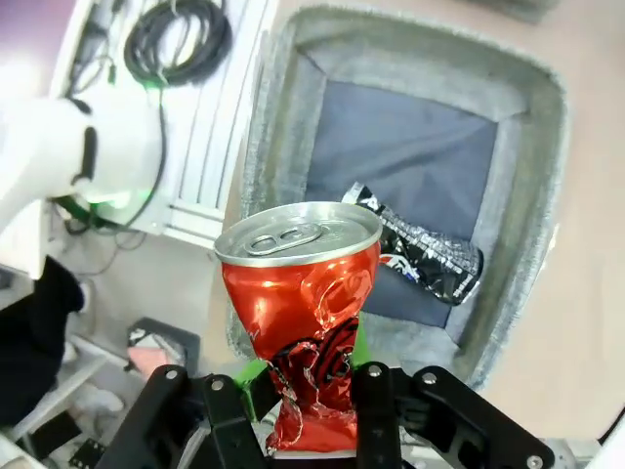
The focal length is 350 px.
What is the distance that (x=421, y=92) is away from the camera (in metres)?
0.283

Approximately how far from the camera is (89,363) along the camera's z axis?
140.3cm

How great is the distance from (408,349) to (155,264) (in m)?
1.220

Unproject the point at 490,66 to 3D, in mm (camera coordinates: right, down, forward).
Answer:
(149, -147, 245)

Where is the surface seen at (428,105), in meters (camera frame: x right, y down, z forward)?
(0.102, -0.121, 0.286)

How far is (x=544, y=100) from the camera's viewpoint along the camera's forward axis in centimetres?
22.4

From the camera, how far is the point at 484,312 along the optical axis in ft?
0.978

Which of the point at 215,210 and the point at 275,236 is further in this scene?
the point at 215,210

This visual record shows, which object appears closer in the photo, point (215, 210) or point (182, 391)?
point (182, 391)

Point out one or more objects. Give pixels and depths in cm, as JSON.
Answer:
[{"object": "red can", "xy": [301, 327], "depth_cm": 10.7}]

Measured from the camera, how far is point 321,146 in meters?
0.308

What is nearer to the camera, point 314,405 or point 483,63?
point 314,405

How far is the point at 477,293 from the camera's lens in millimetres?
312

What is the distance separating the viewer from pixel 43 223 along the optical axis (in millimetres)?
483

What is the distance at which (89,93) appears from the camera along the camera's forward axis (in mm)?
444

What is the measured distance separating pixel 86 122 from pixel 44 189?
3.38 inches

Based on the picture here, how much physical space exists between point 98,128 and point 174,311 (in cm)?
114.3

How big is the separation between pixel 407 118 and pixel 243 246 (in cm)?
23.1
